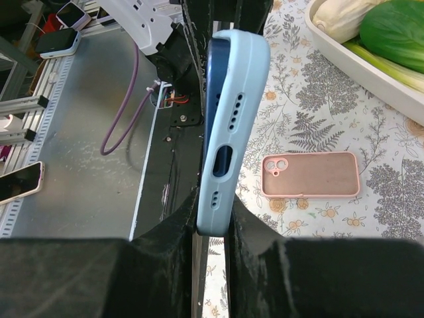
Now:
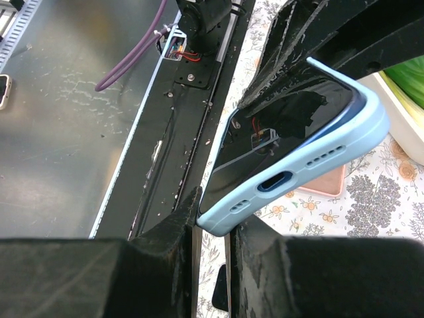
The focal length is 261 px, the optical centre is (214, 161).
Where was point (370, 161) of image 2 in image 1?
[386, 147]
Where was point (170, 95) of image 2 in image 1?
[168, 139]
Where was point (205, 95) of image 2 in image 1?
[200, 130]
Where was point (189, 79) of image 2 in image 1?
[182, 120]
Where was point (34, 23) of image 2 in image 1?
[57, 113]
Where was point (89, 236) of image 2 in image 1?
hidden
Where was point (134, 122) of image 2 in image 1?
[143, 173]
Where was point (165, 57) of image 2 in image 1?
[160, 108]
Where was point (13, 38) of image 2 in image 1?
[43, 130]
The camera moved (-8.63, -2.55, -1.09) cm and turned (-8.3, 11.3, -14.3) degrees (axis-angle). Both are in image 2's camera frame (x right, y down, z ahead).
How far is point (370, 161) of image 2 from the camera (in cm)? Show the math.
In image 1: (386, 147)
Lens distortion: small
Without the rotation = (386, 147) rotated by (8.3, -11.3, 14.3) degrees = (324, 145)
Disparity in x = 324 - 370 = -46 px
Pixels from centre = 324 - 214 = 110 px
Depth = (focal length × move right - pixels from centre × move ahead) / disparity = (261 × (-8.63) - 110 × (-1.09)) / (-46) = (-2252.43 - (-119.9)) / (-46) = -2132.53 / (-46) = 46.4 cm
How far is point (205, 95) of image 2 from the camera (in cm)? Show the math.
In image 1: (200, 130)
Lens distortion: small
Without the rotation = (200, 130) rotated by (8.3, -11.3, 14.3) degrees = (160, 80)
Disparity in x = 160 - 205 = -45 px
Pixels from centre = 160 - 214 = -54 px
Depth = (focal length × move right - pixels from centre × move ahead) / disparity = (261 × (-8.63) - (-54) × (-1.09)) / (-45) = (-2252.43 - 58.86) / (-45) = -2311.29 / (-45) = 51.4 cm
